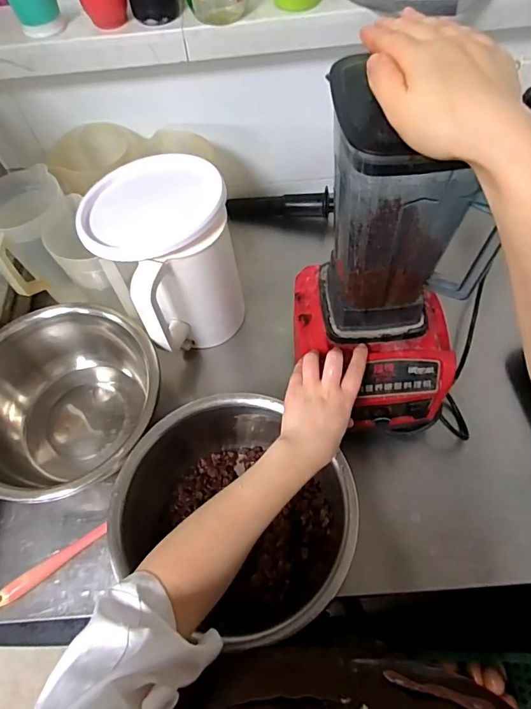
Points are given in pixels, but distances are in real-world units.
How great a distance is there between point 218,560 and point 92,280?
47.1 cm

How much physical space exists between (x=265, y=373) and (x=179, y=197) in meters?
0.389

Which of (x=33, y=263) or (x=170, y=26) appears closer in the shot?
(x=170, y=26)

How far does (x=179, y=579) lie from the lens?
0.365m

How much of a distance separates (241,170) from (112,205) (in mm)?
319

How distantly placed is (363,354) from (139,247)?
13.02 inches

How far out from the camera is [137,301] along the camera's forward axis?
582mm

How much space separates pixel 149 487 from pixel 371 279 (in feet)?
1.281

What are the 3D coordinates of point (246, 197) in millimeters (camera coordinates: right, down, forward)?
(-38, -316, 894)

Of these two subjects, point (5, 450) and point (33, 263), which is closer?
point (5, 450)

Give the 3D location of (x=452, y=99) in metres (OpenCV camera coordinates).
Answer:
(0.118, -0.161, 0.278)

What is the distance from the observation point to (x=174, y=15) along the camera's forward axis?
2.129 ft

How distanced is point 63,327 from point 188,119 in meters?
0.485

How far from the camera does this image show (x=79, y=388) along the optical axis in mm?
788

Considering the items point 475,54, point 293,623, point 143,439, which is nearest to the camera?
point 475,54

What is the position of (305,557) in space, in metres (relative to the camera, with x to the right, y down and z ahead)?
(0.050, 0.252, 0.550)

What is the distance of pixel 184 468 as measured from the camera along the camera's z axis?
67.0 cm

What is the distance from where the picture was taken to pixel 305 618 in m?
0.463

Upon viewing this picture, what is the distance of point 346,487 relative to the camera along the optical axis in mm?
530

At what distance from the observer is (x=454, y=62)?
0.943ft

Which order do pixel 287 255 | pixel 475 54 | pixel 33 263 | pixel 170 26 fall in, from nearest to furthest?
1. pixel 475 54
2. pixel 170 26
3. pixel 33 263
4. pixel 287 255

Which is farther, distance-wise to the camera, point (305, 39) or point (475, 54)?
point (305, 39)

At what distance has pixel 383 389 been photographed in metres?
0.562
